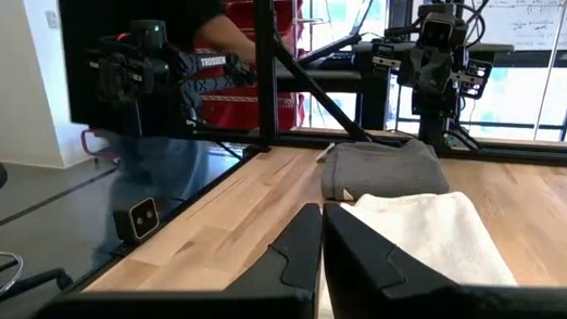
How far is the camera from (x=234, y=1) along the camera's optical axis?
2482 millimetres

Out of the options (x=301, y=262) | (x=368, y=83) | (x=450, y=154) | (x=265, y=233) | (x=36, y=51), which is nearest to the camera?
(x=301, y=262)

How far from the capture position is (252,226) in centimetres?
48.1

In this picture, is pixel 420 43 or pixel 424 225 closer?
pixel 424 225

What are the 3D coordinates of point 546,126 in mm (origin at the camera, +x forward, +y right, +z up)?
(2903, 2230, 281)

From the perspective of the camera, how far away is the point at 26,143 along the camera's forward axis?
3004 mm

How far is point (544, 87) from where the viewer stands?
2813mm

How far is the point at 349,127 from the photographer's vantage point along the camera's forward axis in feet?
2.53

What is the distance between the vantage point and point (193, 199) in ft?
1.86

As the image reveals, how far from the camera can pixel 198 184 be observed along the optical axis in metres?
0.65

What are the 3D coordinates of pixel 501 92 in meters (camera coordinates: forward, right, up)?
(2.933, 1.854, 0.569)

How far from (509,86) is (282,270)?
3472 millimetres

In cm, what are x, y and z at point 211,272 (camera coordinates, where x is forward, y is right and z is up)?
(38.8, -7.9, -12.5)

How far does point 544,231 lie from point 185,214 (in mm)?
490

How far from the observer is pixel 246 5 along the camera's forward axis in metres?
2.47

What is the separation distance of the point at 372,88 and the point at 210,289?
2.990 ft

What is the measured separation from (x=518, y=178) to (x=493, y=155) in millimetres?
99

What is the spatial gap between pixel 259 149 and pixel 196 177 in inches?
7.17

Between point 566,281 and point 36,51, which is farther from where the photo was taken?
point 36,51

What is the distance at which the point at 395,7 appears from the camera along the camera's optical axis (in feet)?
9.65

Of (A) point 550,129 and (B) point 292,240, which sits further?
(A) point 550,129

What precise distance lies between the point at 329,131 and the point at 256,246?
48.2 cm

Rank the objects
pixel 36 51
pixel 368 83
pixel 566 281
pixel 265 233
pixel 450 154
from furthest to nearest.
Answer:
pixel 36 51 → pixel 368 83 → pixel 450 154 → pixel 265 233 → pixel 566 281
